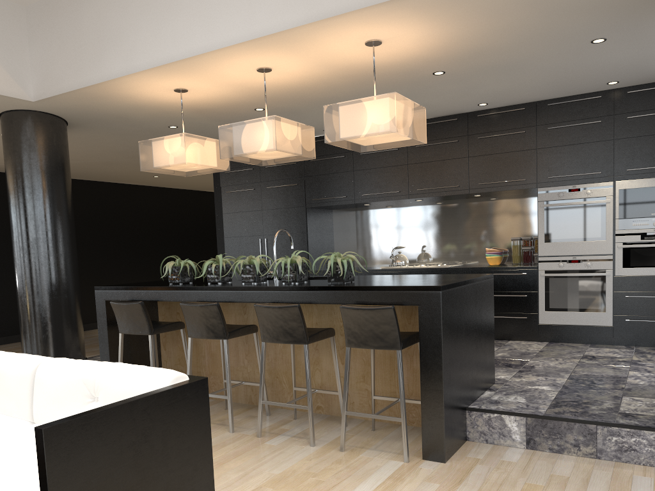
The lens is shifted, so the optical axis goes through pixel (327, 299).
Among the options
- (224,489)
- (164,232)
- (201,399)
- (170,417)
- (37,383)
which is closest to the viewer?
(170,417)

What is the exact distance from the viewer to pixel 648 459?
3213 millimetres

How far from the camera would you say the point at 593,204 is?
563cm

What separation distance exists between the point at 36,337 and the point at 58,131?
2057 millimetres

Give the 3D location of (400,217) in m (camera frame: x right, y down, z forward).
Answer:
(0.96, -1.09, 7.43)

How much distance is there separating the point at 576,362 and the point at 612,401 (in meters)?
1.26

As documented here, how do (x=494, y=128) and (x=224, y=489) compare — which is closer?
(x=224, y=489)

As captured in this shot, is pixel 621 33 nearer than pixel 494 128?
Yes

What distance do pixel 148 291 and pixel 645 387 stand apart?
3.82 m

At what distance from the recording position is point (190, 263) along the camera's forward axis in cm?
469

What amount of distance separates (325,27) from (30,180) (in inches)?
133

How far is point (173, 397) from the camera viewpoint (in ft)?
7.91

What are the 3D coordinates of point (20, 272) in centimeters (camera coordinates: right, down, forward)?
(-299, -26, 551)

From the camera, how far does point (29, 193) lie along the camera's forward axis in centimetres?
541

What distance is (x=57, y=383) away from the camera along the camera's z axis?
2812 mm

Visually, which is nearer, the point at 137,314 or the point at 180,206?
the point at 137,314

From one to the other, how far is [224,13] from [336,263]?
1898mm

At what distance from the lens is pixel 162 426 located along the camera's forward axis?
2363 millimetres

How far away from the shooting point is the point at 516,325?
6.13 m

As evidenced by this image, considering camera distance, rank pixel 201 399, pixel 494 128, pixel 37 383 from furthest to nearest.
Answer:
pixel 494 128 → pixel 37 383 → pixel 201 399

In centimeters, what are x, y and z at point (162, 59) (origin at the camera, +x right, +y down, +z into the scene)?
(-124, -181, 424)

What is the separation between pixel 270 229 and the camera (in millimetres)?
7676

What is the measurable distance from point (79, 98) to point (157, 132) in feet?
4.99
